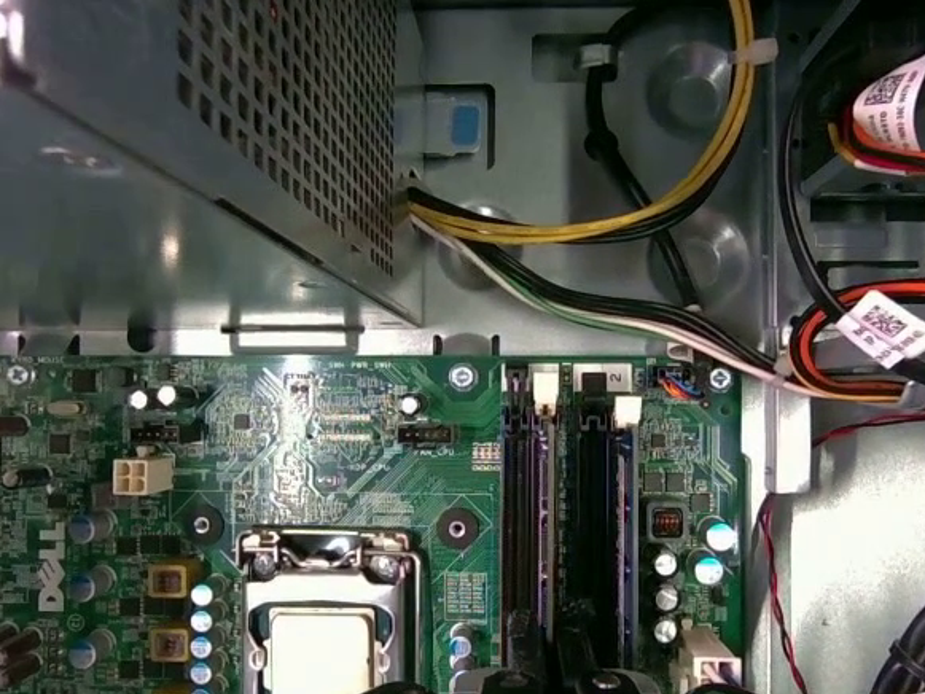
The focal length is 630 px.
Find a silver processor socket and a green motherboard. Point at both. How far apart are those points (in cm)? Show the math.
Silver processor socket: at (330, 596), depth: about 17.6 cm
Green motherboard: at (161, 476), depth: about 17.8 cm
Gap across the image: about 5.9 cm
Depth gap = 17.8 - 17.6 = 0.2 cm
Total distance = sqrt(gap across the image^2 + depth gap^2) = sqrt(5.9^2 + 0.2^2) = 5.9 cm
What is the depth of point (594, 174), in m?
0.189
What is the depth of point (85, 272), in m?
0.106
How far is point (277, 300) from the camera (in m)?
0.136
